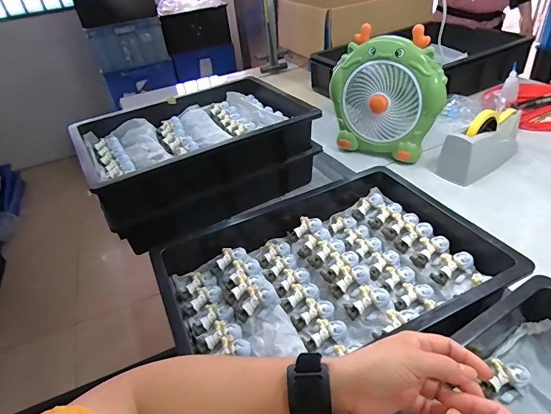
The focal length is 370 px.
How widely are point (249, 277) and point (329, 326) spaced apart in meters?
0.141

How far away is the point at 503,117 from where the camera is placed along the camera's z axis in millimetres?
799

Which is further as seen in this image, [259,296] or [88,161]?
[88,161]

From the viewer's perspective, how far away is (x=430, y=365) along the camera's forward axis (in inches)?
11.91

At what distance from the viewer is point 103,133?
100.9 centimetres

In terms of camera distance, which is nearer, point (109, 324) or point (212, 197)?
point (212, 197)

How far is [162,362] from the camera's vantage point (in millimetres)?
363

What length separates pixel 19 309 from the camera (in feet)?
6.265

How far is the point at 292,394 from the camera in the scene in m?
0.305

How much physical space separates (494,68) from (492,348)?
3.241ft

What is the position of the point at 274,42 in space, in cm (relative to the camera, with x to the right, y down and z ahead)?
(-0.7, -82.8, 184.3)

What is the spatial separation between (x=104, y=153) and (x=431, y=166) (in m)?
0.794

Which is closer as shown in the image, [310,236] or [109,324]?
[310,236]

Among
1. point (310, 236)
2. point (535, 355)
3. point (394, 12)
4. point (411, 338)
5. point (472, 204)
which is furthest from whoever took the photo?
point (394, 12)

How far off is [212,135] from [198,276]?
1.206 ft

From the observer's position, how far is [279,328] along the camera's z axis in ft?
1.631

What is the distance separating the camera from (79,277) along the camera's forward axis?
191.0 cm

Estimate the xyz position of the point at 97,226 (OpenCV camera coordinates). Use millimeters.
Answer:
(-911, 99, 1866)

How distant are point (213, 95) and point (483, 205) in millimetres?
726

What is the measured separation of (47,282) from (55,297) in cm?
9.0

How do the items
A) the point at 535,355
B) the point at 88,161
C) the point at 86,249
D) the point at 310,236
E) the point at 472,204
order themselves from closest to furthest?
the point at 535,355, the point at 310,236, the point at 472,204, the point at 88,161, the point at 86,249

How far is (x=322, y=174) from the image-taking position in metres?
0.889

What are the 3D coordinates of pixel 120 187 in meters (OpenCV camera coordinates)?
(-0.273, -0.034, 0.645)
